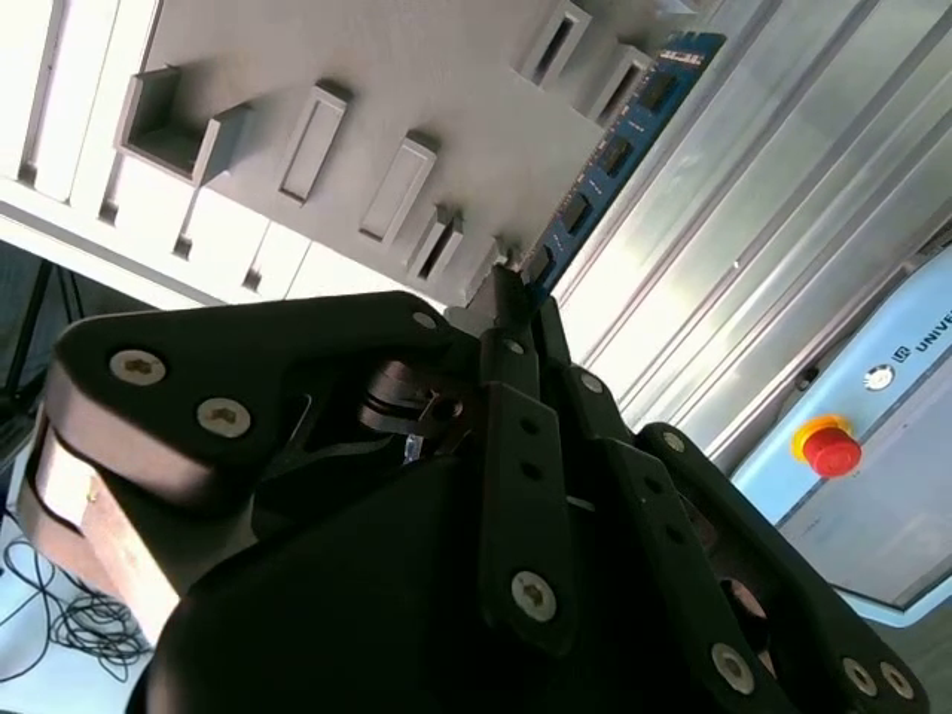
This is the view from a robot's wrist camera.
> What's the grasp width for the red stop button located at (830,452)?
3.0 cm.
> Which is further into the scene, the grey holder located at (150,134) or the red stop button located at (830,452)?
The red stop button.
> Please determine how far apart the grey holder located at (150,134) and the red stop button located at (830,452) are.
39.6 cm.
